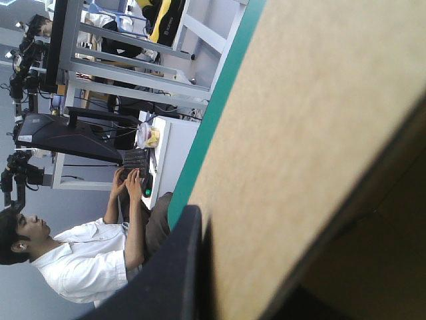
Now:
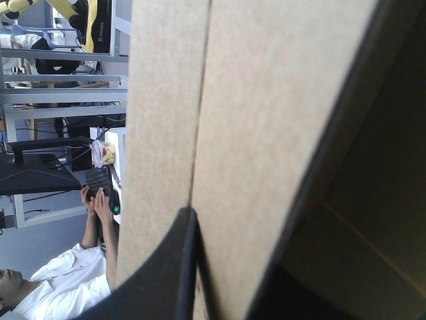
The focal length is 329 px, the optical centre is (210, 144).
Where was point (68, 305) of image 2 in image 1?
[84, 270]
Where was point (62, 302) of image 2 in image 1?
[78, 266]
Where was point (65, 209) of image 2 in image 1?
[98, 182]
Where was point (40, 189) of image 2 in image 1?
[86, 155]
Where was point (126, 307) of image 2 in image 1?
on the gripper
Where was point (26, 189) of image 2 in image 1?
[73, 150]
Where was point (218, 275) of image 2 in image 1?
moved
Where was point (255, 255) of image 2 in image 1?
moved
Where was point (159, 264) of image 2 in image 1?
on the gripper
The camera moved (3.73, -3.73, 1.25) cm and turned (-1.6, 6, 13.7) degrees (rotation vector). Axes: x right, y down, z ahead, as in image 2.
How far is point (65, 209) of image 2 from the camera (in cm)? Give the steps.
Match in image 1: (98, 182)
Lens distortion: small
Corrected for the turn = (98, 182) rotated by (1.6, -6, -13.7) degrees = (71, 205)
Disparity in x = 71 - 65 = 6 px, too small to triangulate
Estimated depth ~ 310.4 cm
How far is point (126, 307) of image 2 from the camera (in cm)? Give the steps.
Match in image 1: it moves with the camera, so can't triangulate
Estimated depth ~ 6.1 cm
